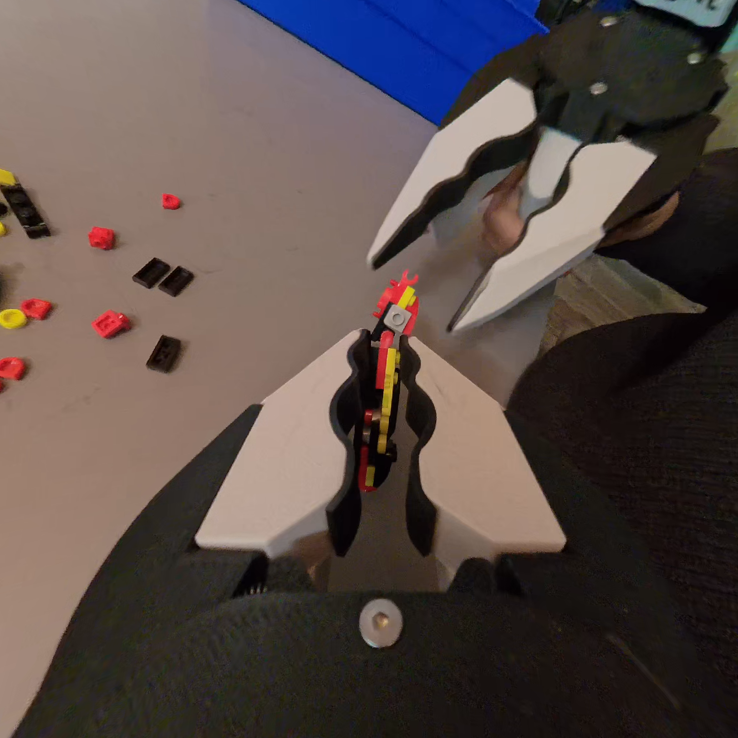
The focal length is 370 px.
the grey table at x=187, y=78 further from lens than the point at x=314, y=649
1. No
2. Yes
2
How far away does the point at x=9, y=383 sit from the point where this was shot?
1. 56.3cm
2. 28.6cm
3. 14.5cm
3
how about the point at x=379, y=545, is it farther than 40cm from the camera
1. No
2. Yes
1
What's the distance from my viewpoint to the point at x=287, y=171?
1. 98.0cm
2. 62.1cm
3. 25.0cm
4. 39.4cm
3
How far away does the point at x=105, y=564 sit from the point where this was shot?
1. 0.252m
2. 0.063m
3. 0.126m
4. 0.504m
2
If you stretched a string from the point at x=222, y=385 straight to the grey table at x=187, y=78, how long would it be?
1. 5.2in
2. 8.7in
2
